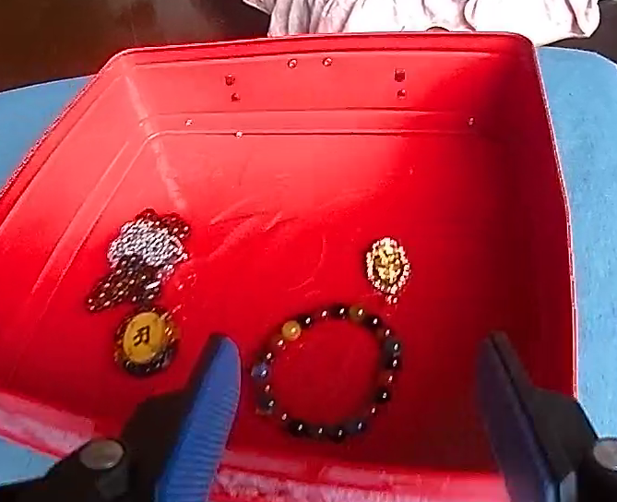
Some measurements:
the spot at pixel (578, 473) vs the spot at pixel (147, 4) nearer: The spot at pixel (578, 473).
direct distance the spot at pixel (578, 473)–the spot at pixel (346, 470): 80 millimeters.
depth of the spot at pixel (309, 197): 308 millimeters.
